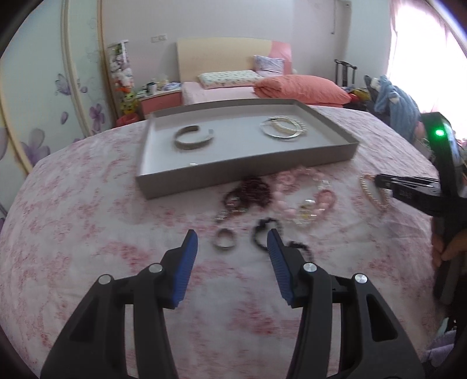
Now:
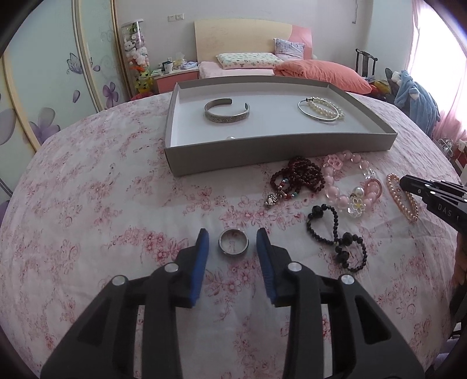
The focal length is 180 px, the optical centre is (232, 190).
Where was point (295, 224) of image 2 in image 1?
[242, 236]
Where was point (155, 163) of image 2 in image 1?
[130, 188]
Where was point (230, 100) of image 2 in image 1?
[197, 126]
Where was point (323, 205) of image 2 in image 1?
[268, 219]
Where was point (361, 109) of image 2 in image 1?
[325, 122]
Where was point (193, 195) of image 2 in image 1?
[159, 214]
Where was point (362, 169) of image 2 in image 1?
[316, 181]
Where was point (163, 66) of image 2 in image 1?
[148, 87]
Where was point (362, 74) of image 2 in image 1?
[342, 84]
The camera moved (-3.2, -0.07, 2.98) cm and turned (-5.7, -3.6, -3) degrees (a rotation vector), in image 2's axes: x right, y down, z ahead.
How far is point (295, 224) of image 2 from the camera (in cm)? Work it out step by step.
Match in image 1: (242, 236)
Lens distortion: small
With the camera's turn undone = (242, 236) rotated by (5.7, 3.6, 3) degrees = (251, 218)
Disparity in x = 251 − 295 = -44 px
Pixels from centre = 251 − 232 = 19 px
Depth = (focal length × move right − pixels from centre × move ahead) / disparity = (180 × (-3.2) − 19 × 2.98) / (-44) = (-576 − 56.62) / (-44) = -632.62 / (-44) = 14.4 cm
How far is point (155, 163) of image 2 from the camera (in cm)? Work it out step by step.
Match in image 1: (130, 188)
Lens distortion: too large to triangulate
Depth ≈ 17.9 cm
